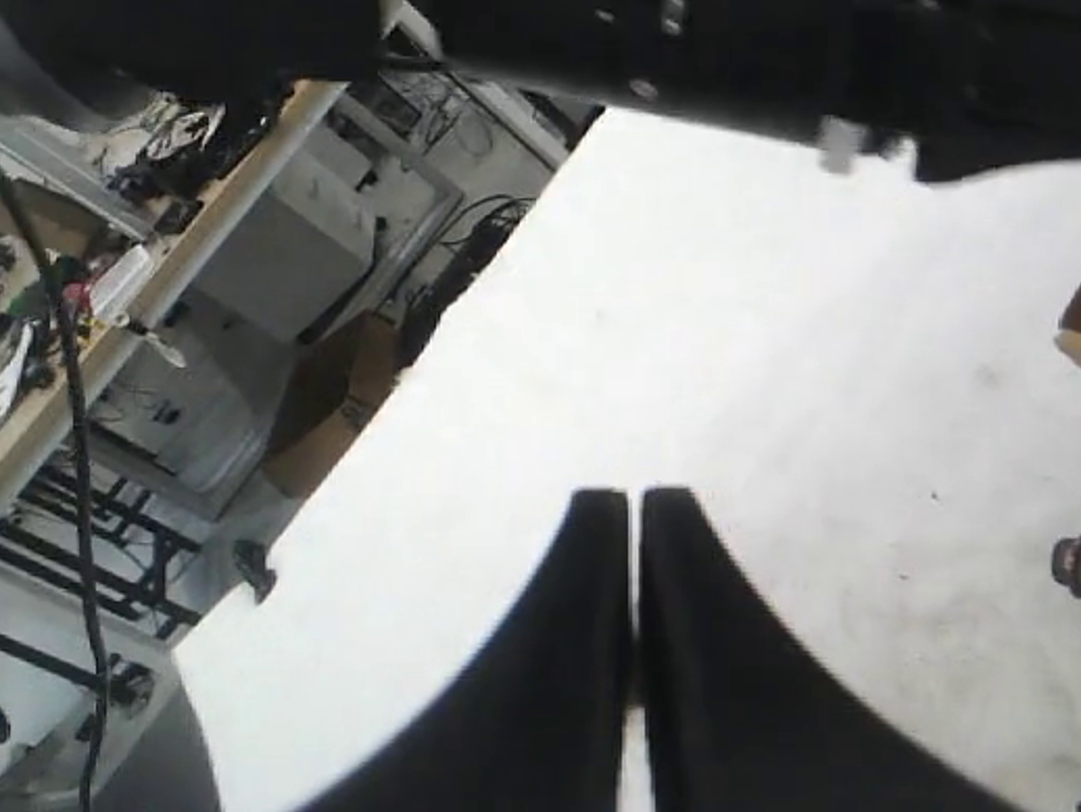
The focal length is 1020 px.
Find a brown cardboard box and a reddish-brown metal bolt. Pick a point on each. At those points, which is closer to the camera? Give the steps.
Brown cardboard box: pixel (343, 383), depth ~ 216.1 cm
Reddish-brown metal bolt: pixel (1079, 566), depth ~ 32.2 cm
Compare the depths: 32.2 < 216.1
Answer: reddish-brown metal bolt
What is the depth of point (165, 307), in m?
1.72
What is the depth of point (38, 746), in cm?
268.2
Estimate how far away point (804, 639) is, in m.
0.39
